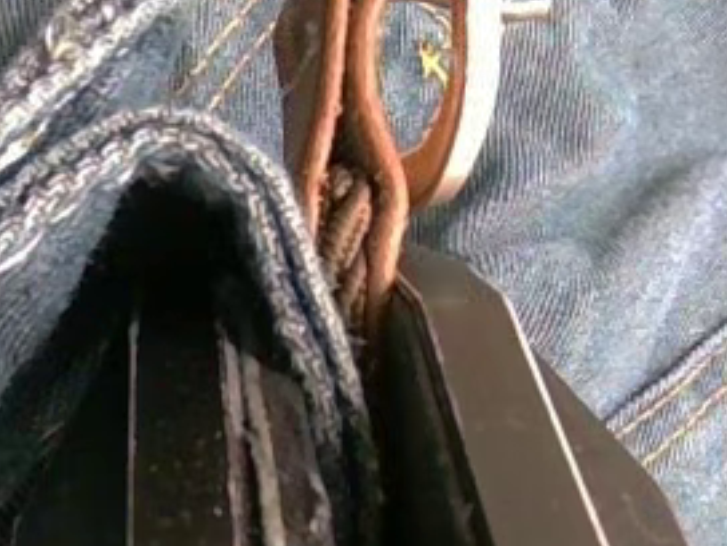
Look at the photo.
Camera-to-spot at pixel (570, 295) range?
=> 18.2 cm.
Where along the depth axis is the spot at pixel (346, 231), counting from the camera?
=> 8.1 cm.
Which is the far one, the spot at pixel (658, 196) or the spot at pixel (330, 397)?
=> The spot at pixel (658, 196).
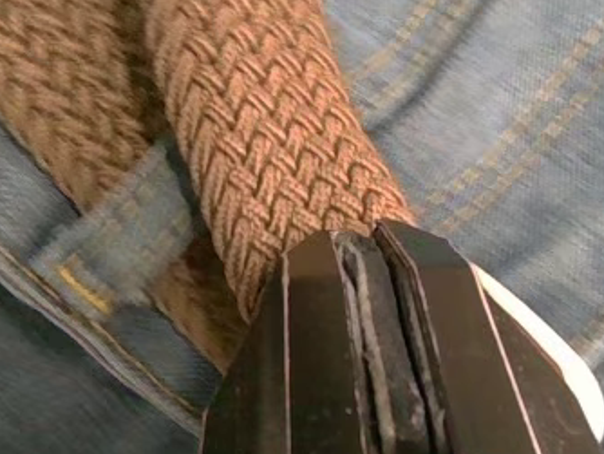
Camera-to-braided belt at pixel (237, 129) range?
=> 9.4 cm.
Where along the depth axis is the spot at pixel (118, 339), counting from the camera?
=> 10.6 cm.
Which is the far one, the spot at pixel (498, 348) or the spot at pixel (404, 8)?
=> The spot at pixel (404, 8).
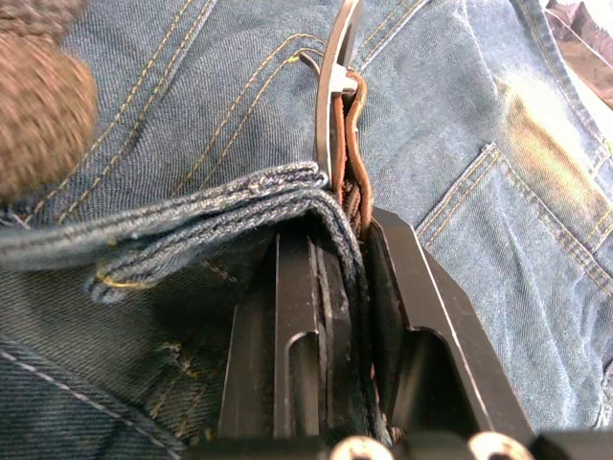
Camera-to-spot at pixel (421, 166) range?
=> 19.5 cm.
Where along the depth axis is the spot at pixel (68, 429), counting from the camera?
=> 8.5 cm.
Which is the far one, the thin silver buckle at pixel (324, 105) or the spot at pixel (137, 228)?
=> The thin silver buckle at pixel (324, 105).
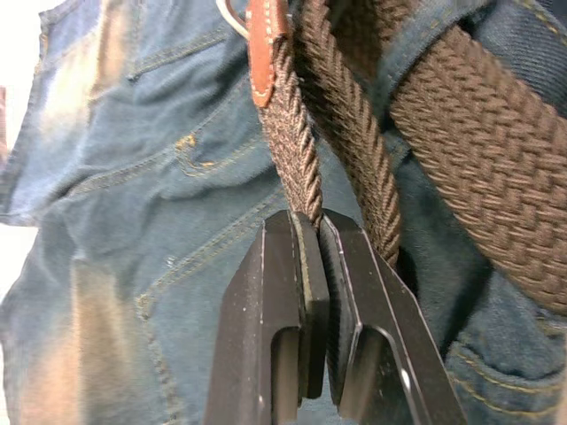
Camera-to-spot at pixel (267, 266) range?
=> 6.7 cm.
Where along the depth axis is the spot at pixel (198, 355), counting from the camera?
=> 20.7 cm.
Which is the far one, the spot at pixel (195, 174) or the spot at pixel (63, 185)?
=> The spot at pixel (63, 185).
